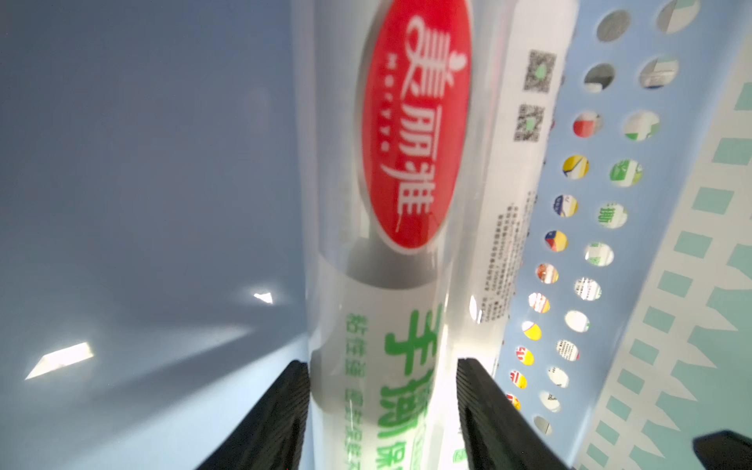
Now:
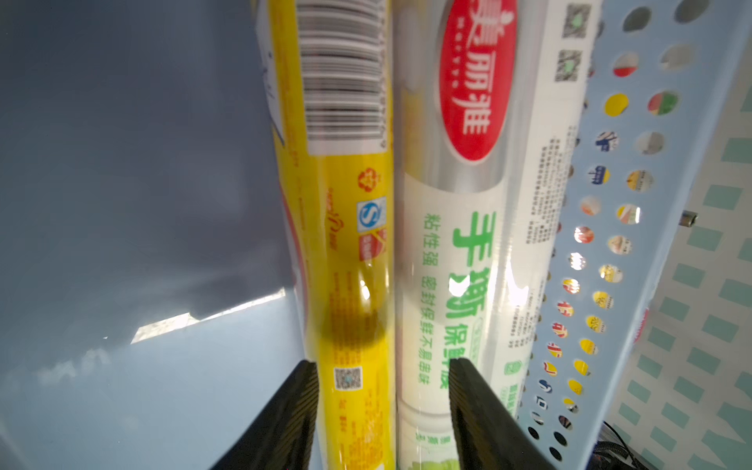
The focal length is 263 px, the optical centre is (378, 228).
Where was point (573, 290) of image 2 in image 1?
[528, 362]
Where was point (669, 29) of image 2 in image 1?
[635, 91]
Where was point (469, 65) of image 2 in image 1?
[405, 122]
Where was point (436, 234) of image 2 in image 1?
[362, 339]
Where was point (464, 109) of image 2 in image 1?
[399, 182]
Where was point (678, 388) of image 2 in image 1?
[608, 404]
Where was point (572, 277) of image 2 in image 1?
[527, 347]
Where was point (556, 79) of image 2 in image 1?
[515, 138]
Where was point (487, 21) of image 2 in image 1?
[430, 64]
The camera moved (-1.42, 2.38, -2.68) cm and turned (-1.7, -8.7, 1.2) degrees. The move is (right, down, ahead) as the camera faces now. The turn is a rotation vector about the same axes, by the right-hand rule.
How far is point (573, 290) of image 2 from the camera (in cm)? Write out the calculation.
In image 1: (528, 362)
Lens distortion: small, but non-square pixels can throw off triangulation
Depth by eye ~ 14.4 cm
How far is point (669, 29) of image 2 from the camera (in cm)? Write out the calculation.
In image 1: (635, 91)
Lens distortion: small, but non-square pixels can throw off triangulation
Depth by eye ~ 9.6 cm
